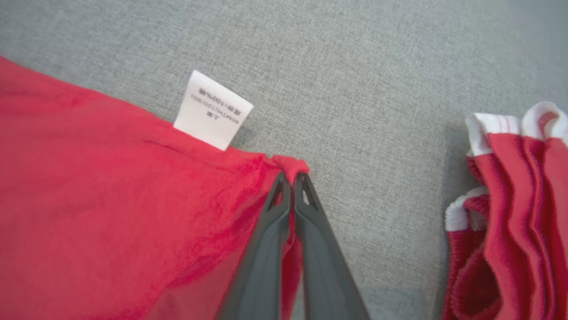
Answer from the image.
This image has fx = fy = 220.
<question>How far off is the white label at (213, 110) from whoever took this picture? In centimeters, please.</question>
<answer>The camera is 9.2 cm from the white label at (213, 110).</answer>
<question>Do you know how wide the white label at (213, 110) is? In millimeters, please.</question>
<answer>I'd put it at 26 mm.</answer>
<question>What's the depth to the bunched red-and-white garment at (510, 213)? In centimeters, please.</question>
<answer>The camera is 9.8 cm from the bunched red-and-white garment at (510, 213).</answer>
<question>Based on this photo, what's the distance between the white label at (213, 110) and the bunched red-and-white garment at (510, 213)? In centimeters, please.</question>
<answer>Roughly 14.3 cm in a straight line.</answer>
